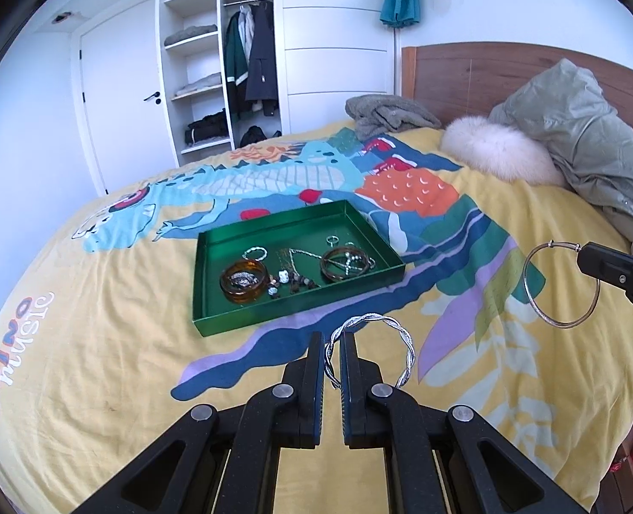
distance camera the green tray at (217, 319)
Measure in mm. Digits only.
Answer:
310
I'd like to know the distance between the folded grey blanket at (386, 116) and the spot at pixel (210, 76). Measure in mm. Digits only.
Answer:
1386
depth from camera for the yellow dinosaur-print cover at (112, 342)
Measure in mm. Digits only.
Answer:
306
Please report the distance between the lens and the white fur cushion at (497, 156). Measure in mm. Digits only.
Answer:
418
